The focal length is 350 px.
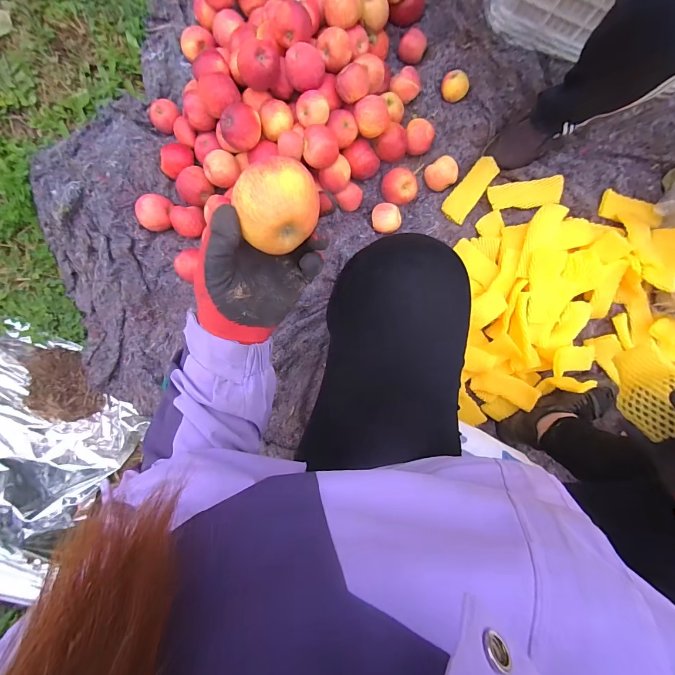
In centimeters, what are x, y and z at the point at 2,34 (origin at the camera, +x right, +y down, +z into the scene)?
(-87.5, -78.9, 91.3)

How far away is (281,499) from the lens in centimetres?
21.4

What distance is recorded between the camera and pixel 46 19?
35.45 inches

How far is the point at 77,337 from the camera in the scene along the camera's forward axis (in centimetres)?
93.5

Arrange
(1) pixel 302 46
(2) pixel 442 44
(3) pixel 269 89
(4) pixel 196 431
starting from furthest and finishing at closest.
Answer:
(2) pixel 442 44
(3) pixel 269 89
(1) pixel 302 46
(4) pixel 196 431

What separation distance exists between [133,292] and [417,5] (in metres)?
0.96

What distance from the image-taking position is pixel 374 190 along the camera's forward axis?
34.84 inches

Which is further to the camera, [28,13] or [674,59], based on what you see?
[28,13]

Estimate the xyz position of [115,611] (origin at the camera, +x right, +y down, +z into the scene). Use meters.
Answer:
(-0.076, 0.094, 0.120)

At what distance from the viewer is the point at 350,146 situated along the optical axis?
2.627 ft

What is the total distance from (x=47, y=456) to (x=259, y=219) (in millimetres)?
1091

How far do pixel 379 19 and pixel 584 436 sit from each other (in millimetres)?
1023

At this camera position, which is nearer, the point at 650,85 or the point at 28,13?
the point at 650,85

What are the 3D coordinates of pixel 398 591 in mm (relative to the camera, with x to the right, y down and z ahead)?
(29, 119, 164)

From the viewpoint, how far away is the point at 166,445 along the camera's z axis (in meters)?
0.35

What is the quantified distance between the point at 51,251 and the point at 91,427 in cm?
47.2

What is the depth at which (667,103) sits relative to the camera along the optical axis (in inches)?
33.69

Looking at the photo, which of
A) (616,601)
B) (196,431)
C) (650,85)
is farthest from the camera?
(650,85)

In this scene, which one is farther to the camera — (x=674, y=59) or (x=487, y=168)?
(x=487, y=168)

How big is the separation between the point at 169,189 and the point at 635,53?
935 millimetres

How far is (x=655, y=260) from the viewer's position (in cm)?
76.8

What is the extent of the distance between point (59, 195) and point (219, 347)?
81.4 centimetres

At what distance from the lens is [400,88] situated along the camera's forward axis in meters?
0.83
